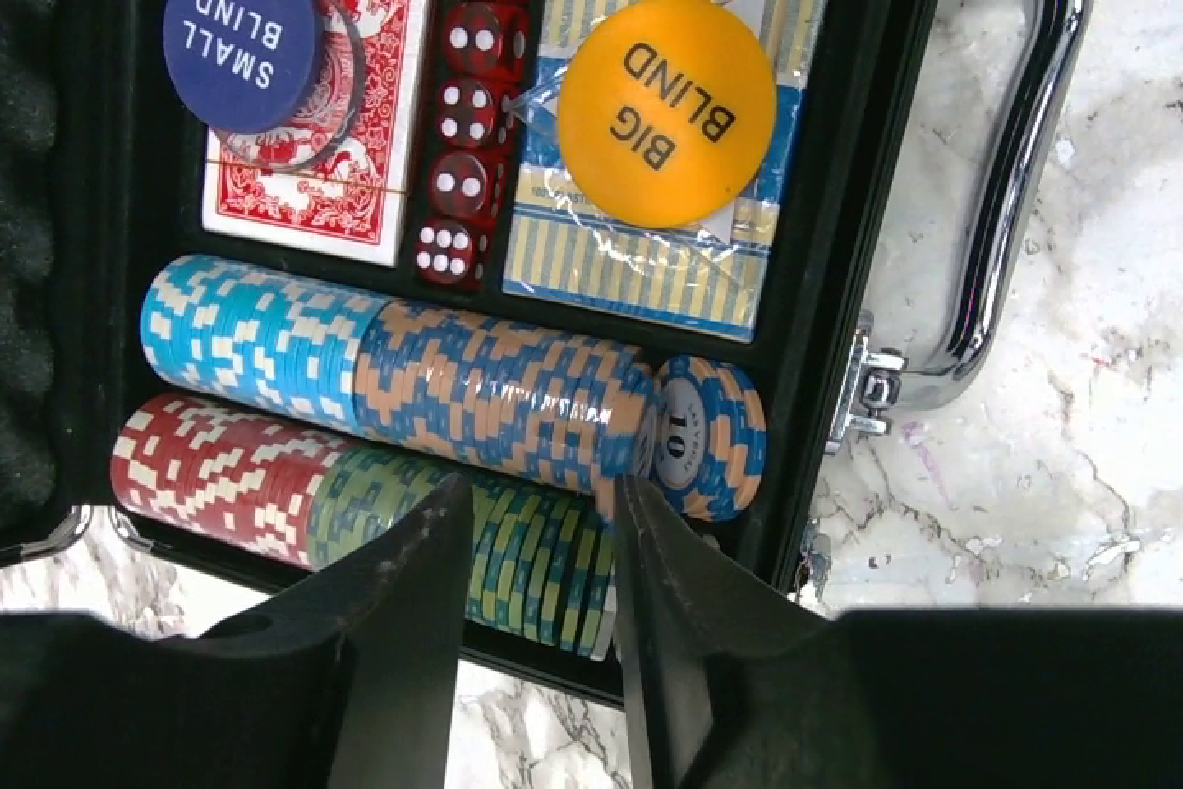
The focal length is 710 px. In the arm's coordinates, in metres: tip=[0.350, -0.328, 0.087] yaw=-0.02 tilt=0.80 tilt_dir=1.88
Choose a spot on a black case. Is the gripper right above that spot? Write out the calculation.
Black case: at (25, 91)
Spot straight below the gripper: (577, 472)
Gap right in the image ≈ -0.152 m
Gap up in the image ≈ 0.097 m
Image right, in the arm's axes = (cos(yaw), sin(yaw)) = (cos(-0.02), sin(-0.02)) = (1.000, -0.020)
Image up, in the arm's axes = (-sin(yaw), cos(yaw)) = (0.020, 1.000)
Move = gap right * image right + gap up * image up = -0.152 * (1.000, -0.020) + 0.097 * (0.020, 1.000) = (-0.150, 0.100) m
New position = tip + move = (0.350, -0.328) + (-0.150, 0.100) = (0.200, -0.228) m
Length of the move = sqrt((-0.150)^2 + 0.100^2) = 0.180 m
Lined up (within 0.02 m)? 0.180 >= 0.02, so no
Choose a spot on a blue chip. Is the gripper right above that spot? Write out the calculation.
Blue chip: at (243, 45)
Spot straight below the gripper: (577, 472)
Gap right in the image ≈ -0.093 m
Gap up in the image ≈ 0.107 m
Image right, in the arm's axes = (cos(yaw), sin(yaw)) = (cos(-0.02), sin(-0.02)) = (1.000, -0.020)
Image up, in the arm's axes = (-sin(yaw), cos(yaw)) = (0.020, 1.000)
Move = gap right * image right + gap up * image up = -0.093 * (1.000, -0.020) + 0.107 * (0.020, 1.000) = (-0.091, 0.109) m
New position = tip + move = (0.350, -0.328) + (-0.091, 0.109) = (0.259, -0.219) m
Length of the move = sqrt((-0.091)^2 + 0.109^2) = 0.142 m
Lined up (within 0.02 m)? 0.142 >= 0.02, so no
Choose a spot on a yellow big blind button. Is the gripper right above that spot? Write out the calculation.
Yellow big blind button: at (669, 94)
Spot straight below the gripper: (577, 472)
Gap right in the image ≈ 0.020 m
Gap up in the image ≈ 0.084 m
Image right, in the arm's axes = (cos(yaw), sin(yaw)) = (cos(-0.02), sin(-0.02)) = (1.000, -0.020)
Image up, in the arm's axes = (-sin(yaw), cos(yaw)) = (0.020, 1.000)
Move = gap right * image right + gap up * image up = 0.020 * (1.000, -0.020) + 0.084 * (0.020, 1.000) = (0.022, 0.084) m
New position = tip + move = (0.350, -0.328) + (0.022, 0.084) = (0.372, -0.244) m
Length of the move = sqrt(0.022^2 + 0.084^2) = 0.087 m
Lined up (within 0.02 m)? 0.087 >= 0.02, so no
